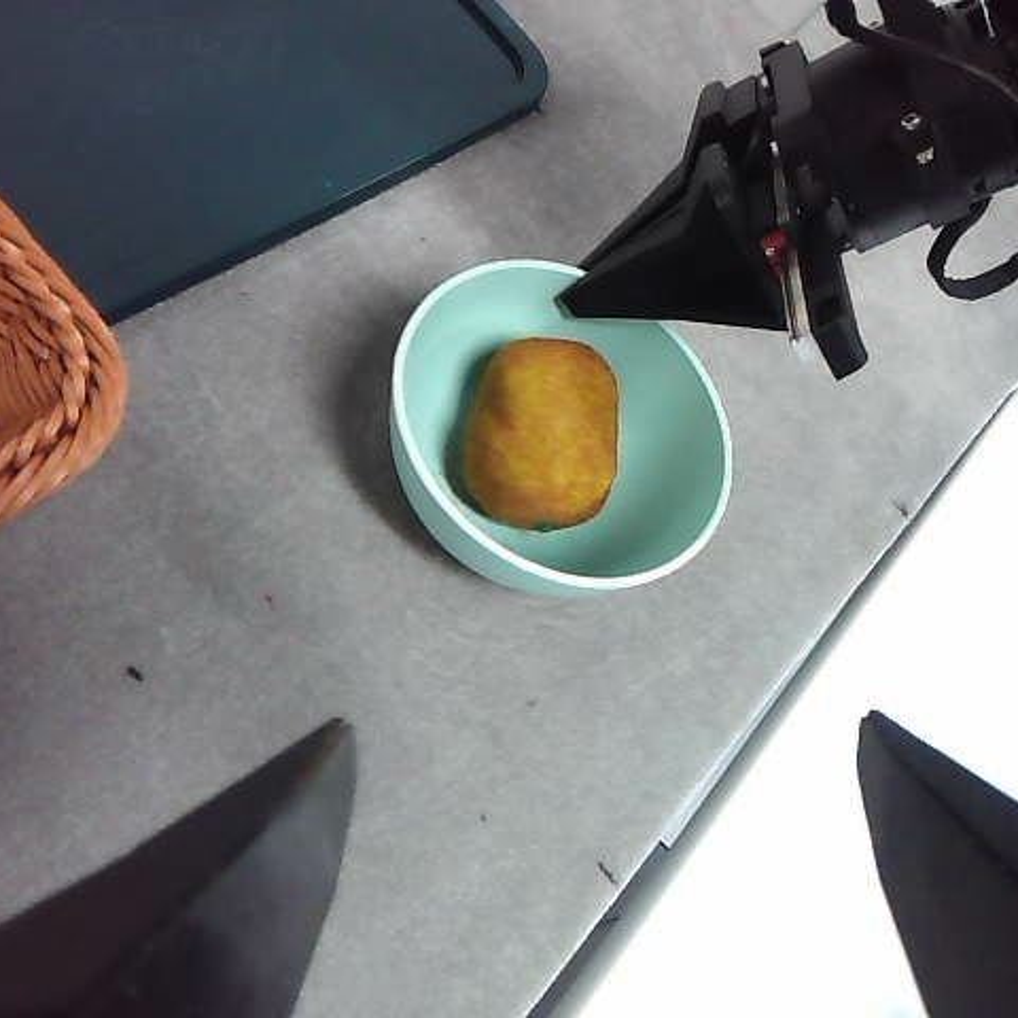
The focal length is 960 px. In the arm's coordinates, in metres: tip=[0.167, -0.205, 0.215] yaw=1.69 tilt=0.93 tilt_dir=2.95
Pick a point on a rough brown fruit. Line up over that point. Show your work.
Rough brown fruit: pixel (539, 457)
Going straight down, the gripper lands at: (362, 919)
Error right in the picture ≈ 0.033 m
Error up in the picture ≈ 0.137 m
Picture right, in the arm's axes = (cos(yaw), sin(yaw)) = (cos(1.69), sin(1.69)) = (-0.119, 0.993)
Picture up, in the arm's axes = (-sin(yaw), cos(yaw)) = (-0.993, -0.119)
Move = error right × picture right + error up × picture up = 0.033 × (-0.119, 0.993) + 0.137 × (-0.993, -0.119) = (-0.140, 0.016) m
Goal = tip + move = (0.167, -0.205) + (-0.140, 0.016) = (0.027, -0.189) m
Distance to move = √((-0.140)² + 0.016²) = 0.141 m
Lined up to begin with (within 0.02 m)? 0.141 ≥ 0.02, so no
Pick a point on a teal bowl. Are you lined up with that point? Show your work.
Teal bowl: pixel (667, 503)
Going straight down, the gripper lands at: (362, 919)
Error right in the picture ≈ 0.086 m
Error up in the picture ≈ 0.137 m
Picture right, in the arm's axes = (cos(yaw), sin(yaw)) = (cos(1.69), sin(1.69)) = (-0.119, 0.993)
Picture up, in the arm's axes = (-sin(yaw), cos(yaw)) = (-0.993, -0.119)
Move = error right × picture right + error up × picture up = 0.086 × (-0.119, 0.993) + 0.137 × (-0.993, -0.119) = (-0.146, 0.069) m
Goal = tip + move = (0.167, -0.205) + (-0.146, 0.069) = (0.021, -0.136) m
Distance to move = √((-0.146)² + 0.069²) = 0.161 m
Lined up (within 0.02 m)? 0.161 ≥ 0.02, so no
